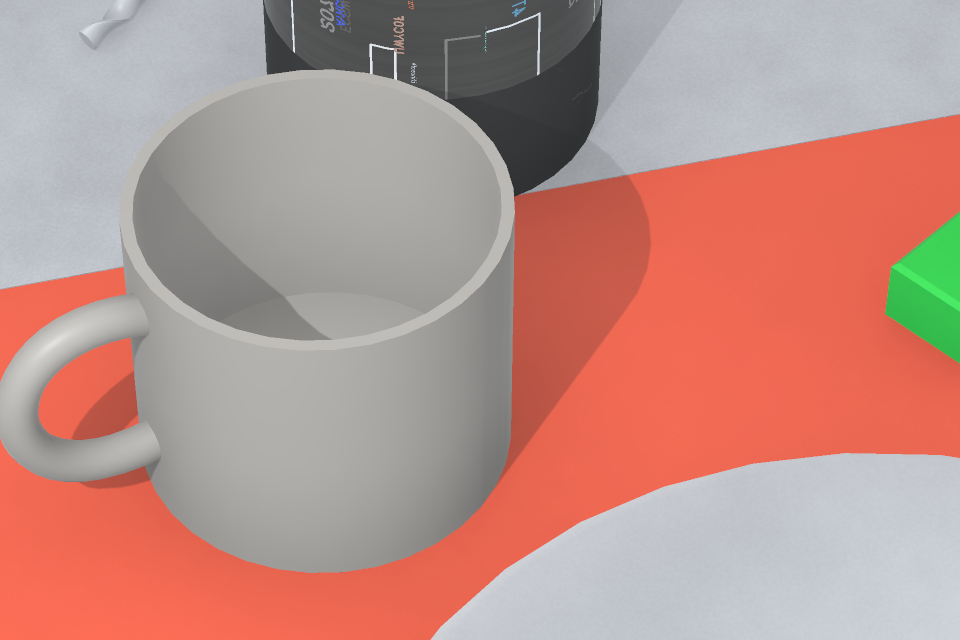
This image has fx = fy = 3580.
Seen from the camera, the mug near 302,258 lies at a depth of 889 mm.
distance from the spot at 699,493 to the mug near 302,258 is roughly 123 mm
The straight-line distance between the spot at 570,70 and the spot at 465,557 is 139 mm.
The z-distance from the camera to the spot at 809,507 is 835 mm.
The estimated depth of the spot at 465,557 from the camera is 846 mm.
